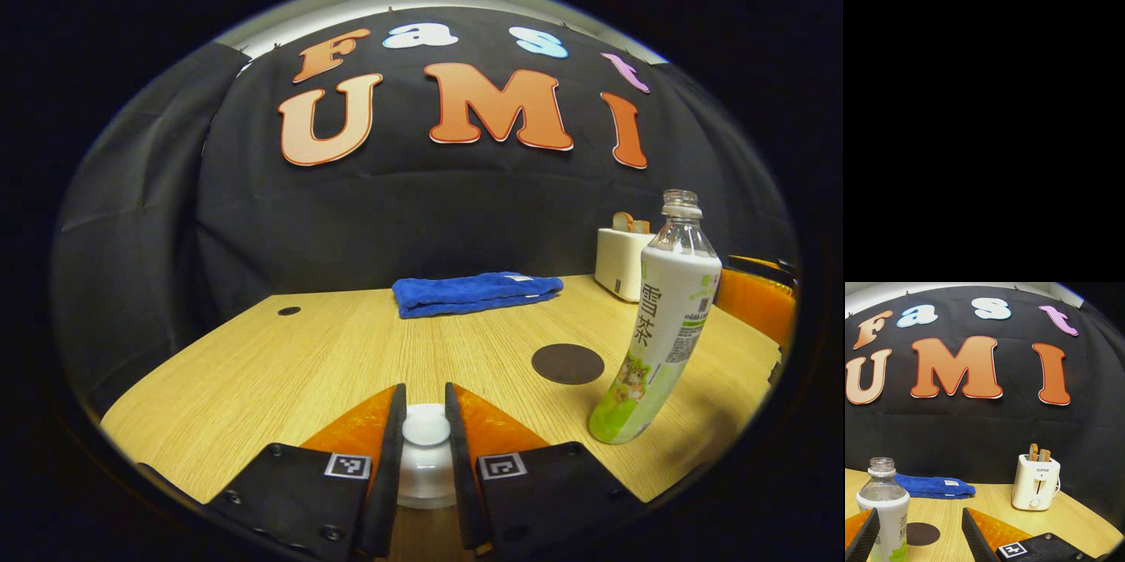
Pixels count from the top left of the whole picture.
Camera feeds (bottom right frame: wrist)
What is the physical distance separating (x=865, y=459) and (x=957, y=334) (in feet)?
2.514

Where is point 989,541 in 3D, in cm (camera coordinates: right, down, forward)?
(1.3, 8.7, 8.2)

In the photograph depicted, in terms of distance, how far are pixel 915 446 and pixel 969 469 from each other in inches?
9.22

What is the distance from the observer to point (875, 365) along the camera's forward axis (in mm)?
592

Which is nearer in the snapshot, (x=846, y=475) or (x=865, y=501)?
(x=865, y=501)

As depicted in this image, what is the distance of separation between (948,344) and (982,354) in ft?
0.514

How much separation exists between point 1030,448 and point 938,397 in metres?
0.389

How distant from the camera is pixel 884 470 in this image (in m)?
0.129

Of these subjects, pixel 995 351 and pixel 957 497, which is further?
pixel 995 351

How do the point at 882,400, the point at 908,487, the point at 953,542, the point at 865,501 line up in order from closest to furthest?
1. the point at 865,501
2. the point at 953,542
3. the point at 908,487
4. the point at 882,400

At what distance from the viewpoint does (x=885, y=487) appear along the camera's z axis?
0.126m

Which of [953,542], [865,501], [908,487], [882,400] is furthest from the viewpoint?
[882,400]

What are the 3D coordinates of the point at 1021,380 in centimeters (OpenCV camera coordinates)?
(15.1, -17.9, 59.7)

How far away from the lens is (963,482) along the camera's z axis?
547 millimetres

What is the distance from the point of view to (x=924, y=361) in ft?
1.942

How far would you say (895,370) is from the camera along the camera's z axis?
1.932ft

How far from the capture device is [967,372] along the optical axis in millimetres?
590

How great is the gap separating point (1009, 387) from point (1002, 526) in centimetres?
54.6

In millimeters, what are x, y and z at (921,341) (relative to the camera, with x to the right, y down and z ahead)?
(-240, -422, 611)

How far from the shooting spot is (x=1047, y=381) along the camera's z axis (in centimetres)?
59.7

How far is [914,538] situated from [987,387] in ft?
1.833

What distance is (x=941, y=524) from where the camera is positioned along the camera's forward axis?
0.981ft

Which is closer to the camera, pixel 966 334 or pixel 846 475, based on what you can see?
pixel 846 475
